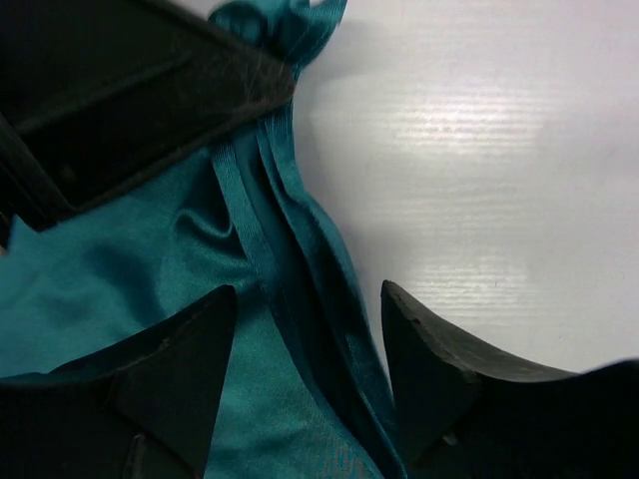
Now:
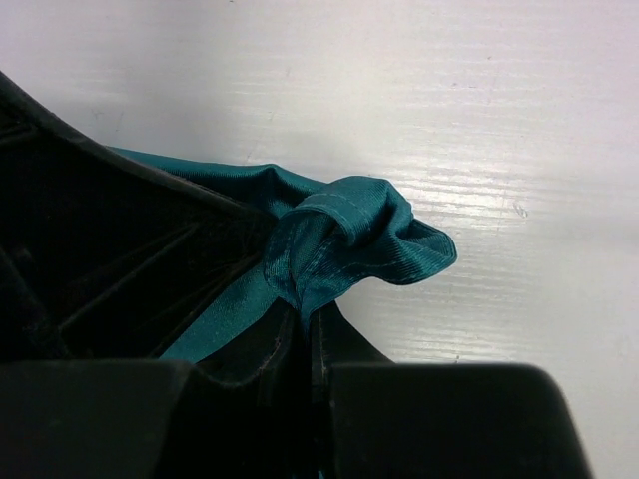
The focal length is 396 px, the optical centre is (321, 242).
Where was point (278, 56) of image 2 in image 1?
out of view
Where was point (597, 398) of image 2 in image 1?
[516, 200]
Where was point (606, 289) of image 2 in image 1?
[524, 82]
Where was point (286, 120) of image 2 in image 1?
out of view
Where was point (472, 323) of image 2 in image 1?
[383, 127]
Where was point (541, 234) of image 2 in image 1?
[451, 24]
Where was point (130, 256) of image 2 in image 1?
moved
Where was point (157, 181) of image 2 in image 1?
moved
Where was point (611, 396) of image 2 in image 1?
[531, 197]
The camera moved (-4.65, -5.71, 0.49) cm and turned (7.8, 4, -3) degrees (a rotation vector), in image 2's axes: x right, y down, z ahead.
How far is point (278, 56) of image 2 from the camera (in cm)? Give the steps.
Same point in image 1: out of view, so can't triangulate
Depth ≈ 15.4 cm
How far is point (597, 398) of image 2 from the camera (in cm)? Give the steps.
Same point in image 1: (516, 200)
Lens distortion: small
Without the rotation = (516, 200) rotated by (-7.8, -4, 3) degrees = (483, 264)
Parallax in y = 264 - 398 = -134 px
Pixels from centre = 264 - 242 = 22 px
Depth = (focal length · move down - pixels from centre · move ahead) / parallax = (396 · (-5.71) - 22 · 0.49) / (-134) = (-2261.16 - 10.78) / (-134) = -2271.94 / (-134) = 17.0 cm
